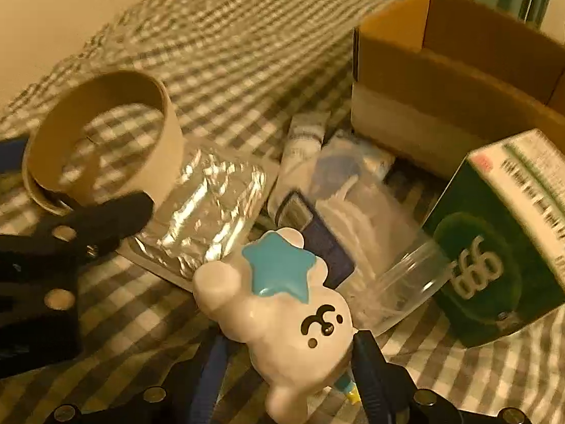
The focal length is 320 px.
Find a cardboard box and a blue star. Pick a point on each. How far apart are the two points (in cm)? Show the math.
Cardboard box: at (520, 231), depth: about 10.2 cm
Blue star: at (280, 268), depth: about 10.9 cm
Gap across the image: about 9.7 cm
Depth gap = 10.9 - 10.2 = 0.7 cm
Straight-line distance = sqrt(gap across the image^2 + depth gap^2) = sqrt(9.7^2 + 0.7^2) = 9.7 cm
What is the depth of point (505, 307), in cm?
12.3
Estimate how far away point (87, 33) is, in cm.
38.5
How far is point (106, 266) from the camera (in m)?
0.155
